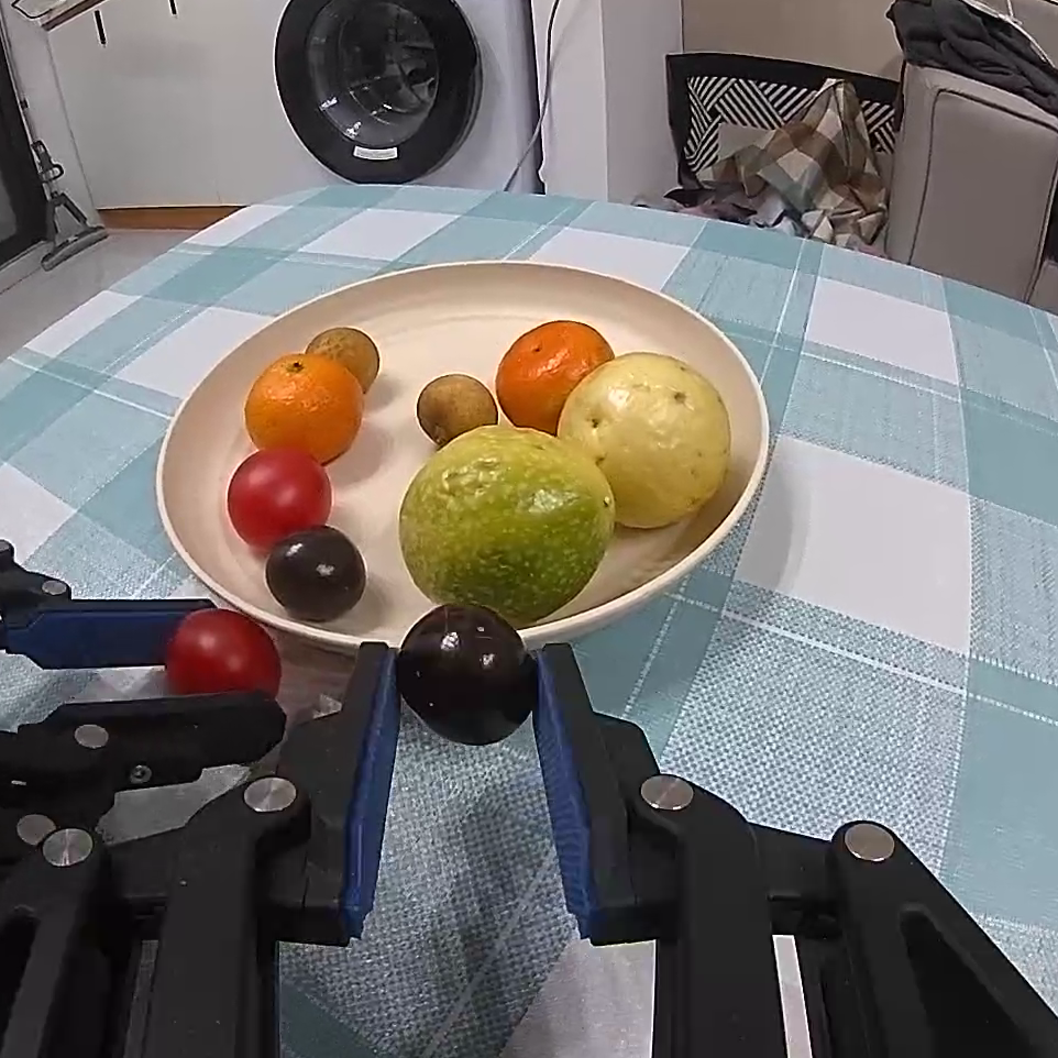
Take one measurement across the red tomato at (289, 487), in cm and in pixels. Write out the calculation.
Physical size ≈ 3.1 cm
Edges: (229, 515), (324, 472)
Size in pixels = √((324 - 229)² + (515 - 472)²) = 104 px
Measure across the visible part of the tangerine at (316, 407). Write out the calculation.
Physical size ≈ 3.8 cm
Edges: (250, 392), (361, 418)
Size in pixels = √((361 - 250)² + (418 - 392)²) = 114 px
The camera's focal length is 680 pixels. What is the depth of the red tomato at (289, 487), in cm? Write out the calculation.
Depth = focal length · physical size / size in pixels = 680 · 3.1 / 104 = 20.3 cm
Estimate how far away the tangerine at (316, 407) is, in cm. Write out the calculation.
Depth = focal length · physical size / size in pixels = 680 · 3.8 / 114 = 22.7 cm
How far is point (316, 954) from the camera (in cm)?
11.9
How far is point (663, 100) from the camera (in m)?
1.21
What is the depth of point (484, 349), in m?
0.27
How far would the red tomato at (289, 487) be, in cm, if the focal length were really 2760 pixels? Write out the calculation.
Depth = focal length · physical size / size in pixels = 2760 · 3.1 / 104 = 82.3 cm
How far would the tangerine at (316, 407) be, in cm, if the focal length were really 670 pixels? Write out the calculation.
Depth = focal length · physical size / size in pixels = 670 · 3.8 / 114 = 22.3 cm
